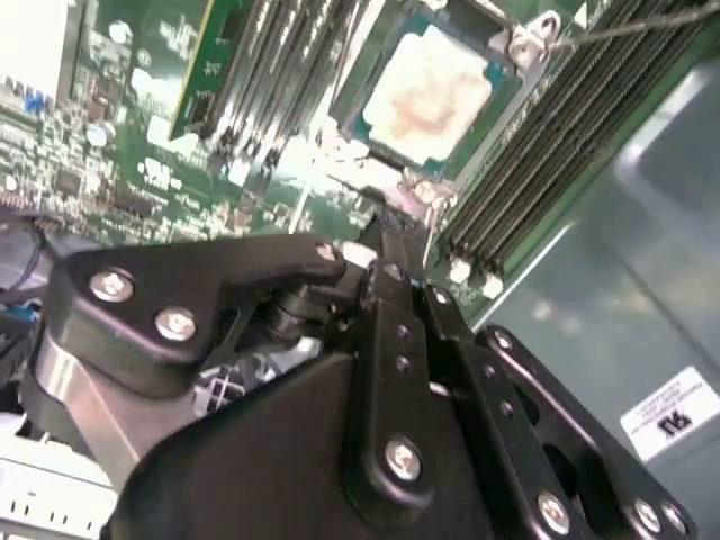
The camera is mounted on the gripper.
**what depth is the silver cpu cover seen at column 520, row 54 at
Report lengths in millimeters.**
About 176 mm

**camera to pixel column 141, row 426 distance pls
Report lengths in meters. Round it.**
About 0.06 m

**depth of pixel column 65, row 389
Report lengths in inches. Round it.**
About 3 in

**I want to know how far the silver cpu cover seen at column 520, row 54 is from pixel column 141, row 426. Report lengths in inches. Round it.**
About 7 in

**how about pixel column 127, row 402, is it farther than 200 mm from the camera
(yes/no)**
No

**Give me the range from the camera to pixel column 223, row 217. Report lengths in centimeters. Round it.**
About 22 cm

